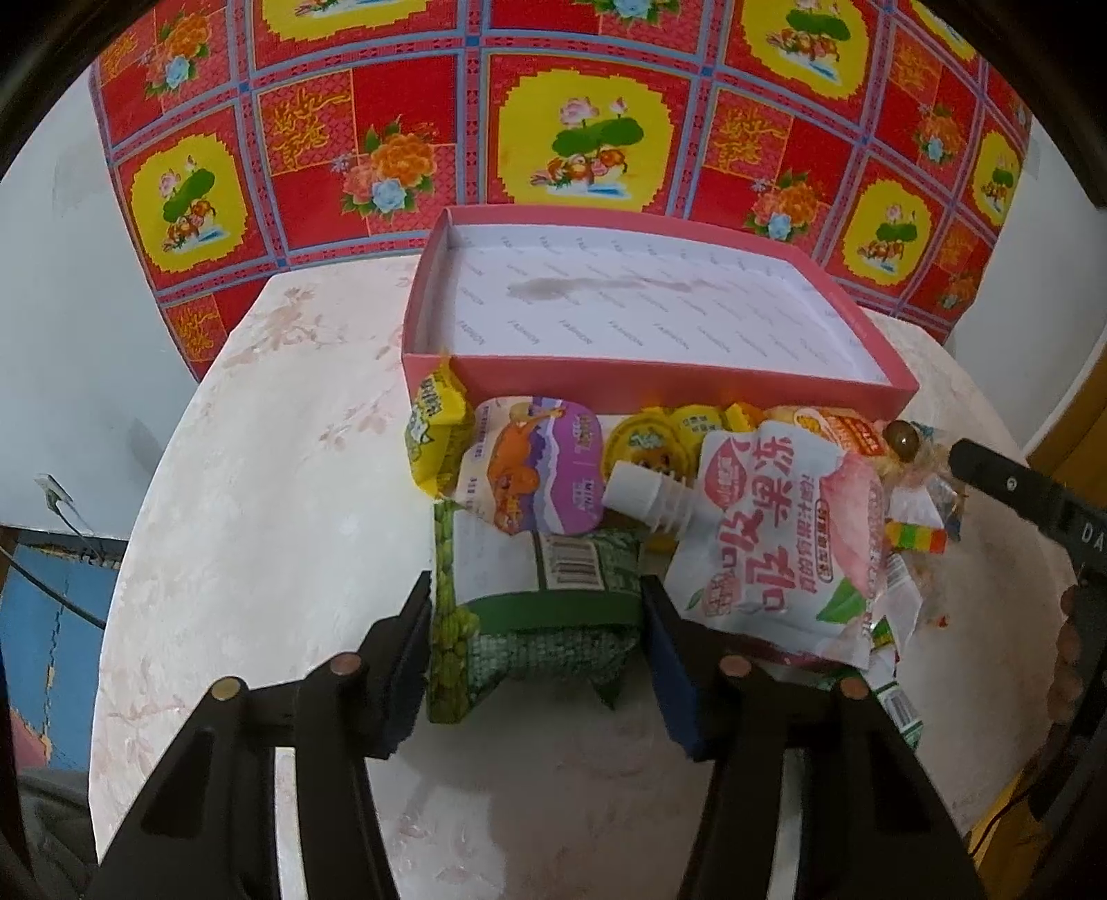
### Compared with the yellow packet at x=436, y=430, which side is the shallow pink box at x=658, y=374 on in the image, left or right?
Right

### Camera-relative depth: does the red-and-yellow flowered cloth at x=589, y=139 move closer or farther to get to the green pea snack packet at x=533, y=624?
Closer

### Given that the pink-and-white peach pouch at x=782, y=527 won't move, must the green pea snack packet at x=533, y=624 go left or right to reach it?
Right

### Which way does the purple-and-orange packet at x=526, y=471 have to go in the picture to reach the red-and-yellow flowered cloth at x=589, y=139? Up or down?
Up

